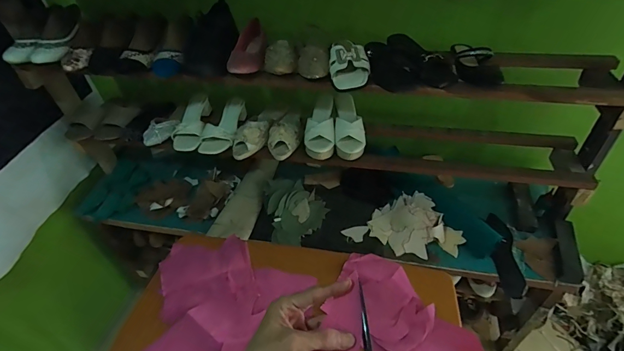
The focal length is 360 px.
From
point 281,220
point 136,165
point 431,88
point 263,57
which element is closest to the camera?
point 431,88

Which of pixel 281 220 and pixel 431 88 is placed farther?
pixel 281 220

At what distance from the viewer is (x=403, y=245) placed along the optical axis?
3.478 feet

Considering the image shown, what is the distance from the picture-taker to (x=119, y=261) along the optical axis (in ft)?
4.758

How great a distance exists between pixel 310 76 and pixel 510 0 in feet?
2.138

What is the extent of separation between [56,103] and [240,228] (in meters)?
0.735

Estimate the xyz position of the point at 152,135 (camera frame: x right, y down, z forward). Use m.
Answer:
(-0.479, -0.119, 1.074)

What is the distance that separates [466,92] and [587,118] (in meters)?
0.420

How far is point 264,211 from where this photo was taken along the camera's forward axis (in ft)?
3.749

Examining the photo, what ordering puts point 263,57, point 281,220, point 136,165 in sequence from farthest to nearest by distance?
point 136,165 > point 281,220 > point 263,57

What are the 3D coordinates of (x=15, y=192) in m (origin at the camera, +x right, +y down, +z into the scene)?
(-0.909, 0.053, 1.095)

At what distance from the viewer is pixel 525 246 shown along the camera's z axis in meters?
1.041

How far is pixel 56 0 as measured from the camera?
108.4 cm

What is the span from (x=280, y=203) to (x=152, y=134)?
1.436 ft

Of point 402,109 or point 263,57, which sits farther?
point 402,109

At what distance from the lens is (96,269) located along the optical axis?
4.498 feet

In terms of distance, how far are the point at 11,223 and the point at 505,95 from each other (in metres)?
1.417

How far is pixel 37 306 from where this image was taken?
120.3 cm

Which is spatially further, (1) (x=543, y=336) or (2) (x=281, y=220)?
(1) (x=543, y=336)

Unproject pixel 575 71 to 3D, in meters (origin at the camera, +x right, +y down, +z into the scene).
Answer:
(0.683, -0.268, 0.926)

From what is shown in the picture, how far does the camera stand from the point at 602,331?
4.754 feet

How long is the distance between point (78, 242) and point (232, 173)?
0.616 metres

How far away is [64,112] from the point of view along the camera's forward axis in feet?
3.949
